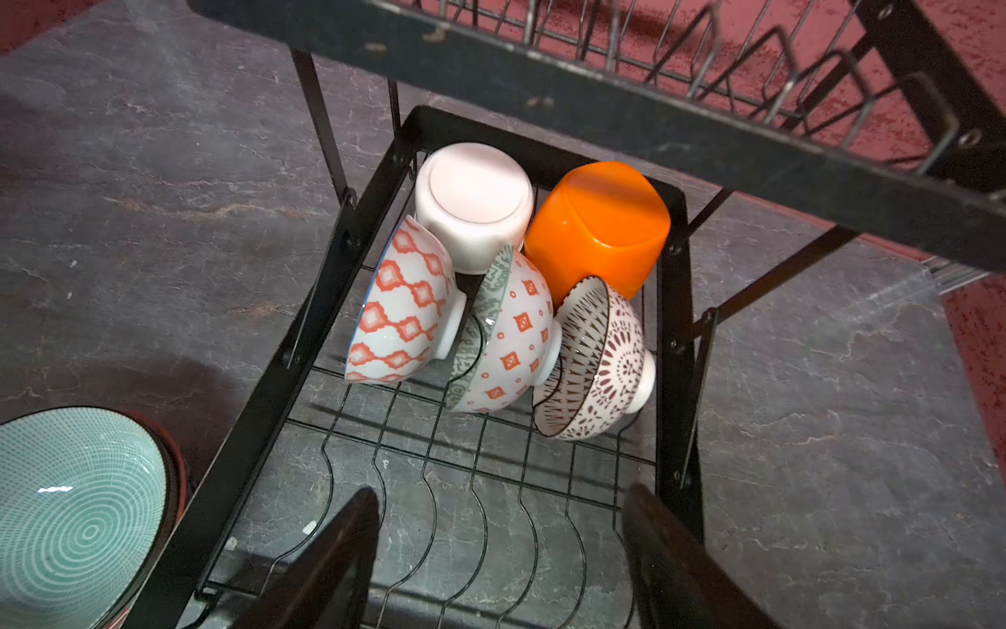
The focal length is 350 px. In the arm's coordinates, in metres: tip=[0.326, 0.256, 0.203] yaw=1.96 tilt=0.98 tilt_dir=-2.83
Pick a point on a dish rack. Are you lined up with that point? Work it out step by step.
Dish rack: at (770, 134)
Spot straight below the gripper: (464, 512)
Offset right in the image ≈ 0.066 m
Offset up in the image ≈ 0.078 m
Image right, in the arm's axes = (cos(yaw), sin(yaw)) = (cos(1.96), sin(1.96)) = (-0.379, 0.925)
Image up, in the arm's axes = (-sin(yaw), cos(yaw)) = (-0.925, -0.379)
Move = offset right × image right + offset up × image up = 0.066 × (-0.379, 0.925) + 0.078 × (-0.925, -0.379) = (-0.097, 0.031) m
New position = tip + move = (0.326, 0.256) + (-0.097, 0.031) = (0.229, 0.287) m
Distance to move = √((-0.097)² + 0.031²) = 0.102 m
Lined up (within 0.02 m)? 0.102 ≥ 0.02, so no
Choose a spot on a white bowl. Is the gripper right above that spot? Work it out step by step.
White bowl: at (473, 186)
Spot straight below the gripper: (464, 512)
Offset right in the image ≈ -0.004 m
Offset up in the image ≈ 0.223 m
Image right, in the arm's axes = (cos(yaw), sin(yaw)) = (cos(1.96), sin(1.96)) = (-0.379, 0.925)
Image up, in the arm's axes = (-sin(yaw), cos(yaw)) = (-0.925, -0.379)
Move = offset right × image right + offset up × image up = -0.004 × (-0.379, 0.925) + 0.223 × (-0.925, -0.379) = (-0.205, -0.088) m
New position = tip + move = (0.326, 0.256) + (-0.205, -0.088) = (0.121, 0.168) m
Distance to move = √((-0.205)² + (-0.088)²) = 0.223 m
Lined up (within 0.02 m)? 0.223 ≥ 0.02, so no
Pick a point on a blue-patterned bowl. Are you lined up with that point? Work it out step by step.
Blue-patterned bowl: at (85, 470)
Spot straight below the gripper: (464, 512)
Offset right in the image ≈ -0.225 m
Offset up in the image ≈ 0.022 m
Image right, in the arm's axes = (cos(yaw), sin(yaw)) = (cos(1.96), sin(1.96)) = (-0.379, 0.925)
Image up, in the arm's axes = (-sin(yaw), cos(yaw)) = (-0.925, -0.379)
Move = offset right × image right + offset up × image up = -0.225 × (-0.379, 0.925) + 0.022 × (-0.925, -0.379) = (0.065, -0.216) m
New position = tip + move = (0.326, 0.256) + (0.065, -0.216) = (0.391, 0.040) m
Distance to move = √(0.065² + (-0.216)²) = 0.226 m
Lined up (within 0.02 m)? 0.226 ≥ 0.02, so no
